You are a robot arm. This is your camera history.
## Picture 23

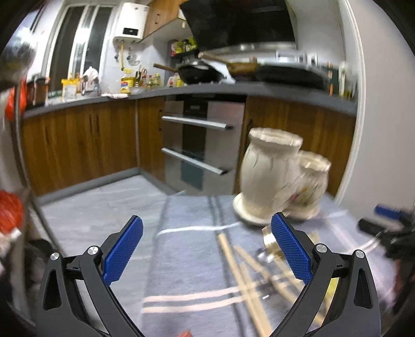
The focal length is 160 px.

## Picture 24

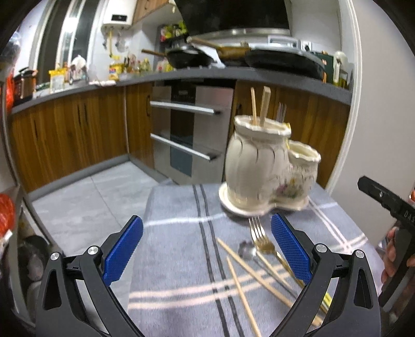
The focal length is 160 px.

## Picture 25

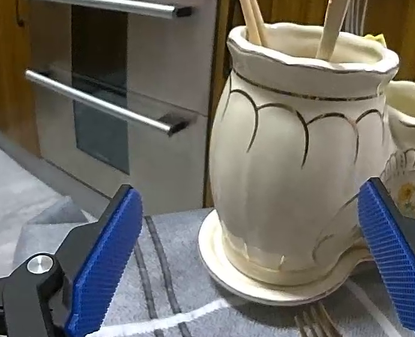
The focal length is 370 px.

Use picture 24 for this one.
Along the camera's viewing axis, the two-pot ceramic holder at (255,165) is 20.2 cm out.
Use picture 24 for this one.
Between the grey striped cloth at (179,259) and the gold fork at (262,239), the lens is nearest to the grey striped cloth.
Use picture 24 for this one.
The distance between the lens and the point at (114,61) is 121.3 cm.
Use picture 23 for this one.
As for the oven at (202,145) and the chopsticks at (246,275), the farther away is the oven.
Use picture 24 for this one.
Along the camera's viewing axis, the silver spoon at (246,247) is 20.2 cm out.
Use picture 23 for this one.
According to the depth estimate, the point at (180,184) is 105.0 cm from the camera.
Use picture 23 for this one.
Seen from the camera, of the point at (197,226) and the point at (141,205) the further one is the point at (141,205).
